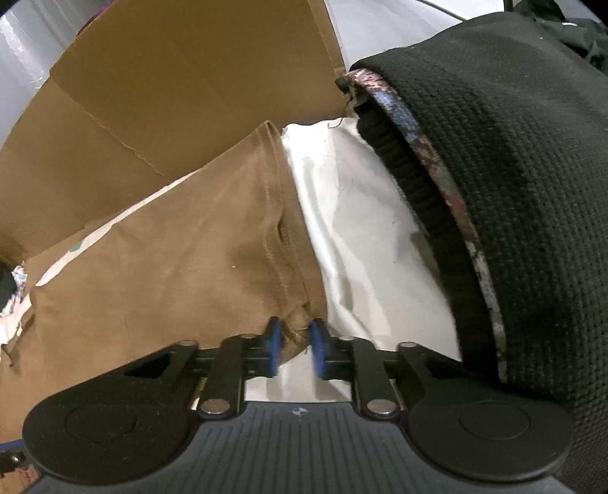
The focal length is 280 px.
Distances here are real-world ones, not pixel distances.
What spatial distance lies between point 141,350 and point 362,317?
157mm

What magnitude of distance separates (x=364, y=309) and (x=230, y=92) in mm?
216

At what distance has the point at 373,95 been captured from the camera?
0.266 ft

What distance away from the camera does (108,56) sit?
0.506ft

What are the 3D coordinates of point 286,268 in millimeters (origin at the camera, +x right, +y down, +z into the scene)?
(-12, 9, 174)

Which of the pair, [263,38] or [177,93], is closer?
[263,38]

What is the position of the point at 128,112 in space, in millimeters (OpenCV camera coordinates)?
(-178, -141, 217)

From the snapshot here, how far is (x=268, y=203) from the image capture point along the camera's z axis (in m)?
0.203

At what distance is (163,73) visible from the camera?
0.189 metres

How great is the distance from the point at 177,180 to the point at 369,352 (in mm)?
284

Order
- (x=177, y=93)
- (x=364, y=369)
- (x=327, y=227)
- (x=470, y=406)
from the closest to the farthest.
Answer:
1. (x=470, y=406)
2. (x=364, y=369)
3. (x=327, y=227)
4. (x=177, y=93)

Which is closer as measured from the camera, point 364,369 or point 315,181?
point 364,369

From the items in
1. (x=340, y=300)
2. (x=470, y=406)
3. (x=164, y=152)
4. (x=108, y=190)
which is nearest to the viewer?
(x=470, y=406)

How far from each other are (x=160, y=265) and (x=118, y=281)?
60 mm

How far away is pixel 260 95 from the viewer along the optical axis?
9.09 inches

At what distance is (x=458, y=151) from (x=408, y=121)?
18 millimetres

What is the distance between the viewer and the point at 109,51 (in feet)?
0.493

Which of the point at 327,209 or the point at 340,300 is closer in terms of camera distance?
the point at 340,300

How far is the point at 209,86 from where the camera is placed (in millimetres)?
213

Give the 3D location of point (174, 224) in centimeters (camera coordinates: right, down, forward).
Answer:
(-11.5, -2.5, 23.0)

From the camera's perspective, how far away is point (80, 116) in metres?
0.220

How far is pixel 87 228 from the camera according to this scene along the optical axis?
0.363m
